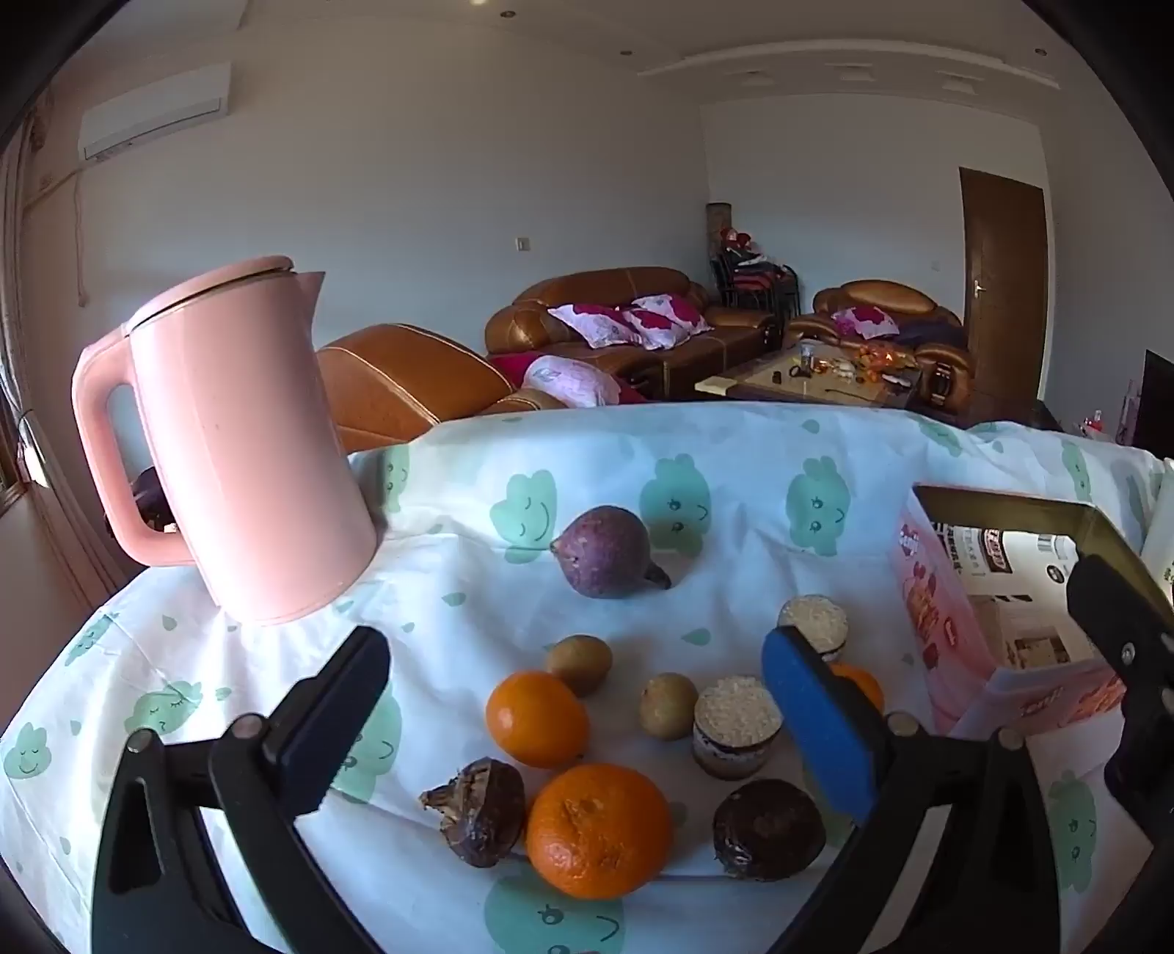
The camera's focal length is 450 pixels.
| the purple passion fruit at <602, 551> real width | 5 cm |
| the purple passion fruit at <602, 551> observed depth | 21 cm |
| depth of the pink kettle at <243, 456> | 20 cm |
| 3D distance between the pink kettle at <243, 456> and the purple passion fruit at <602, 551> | 20 cm |
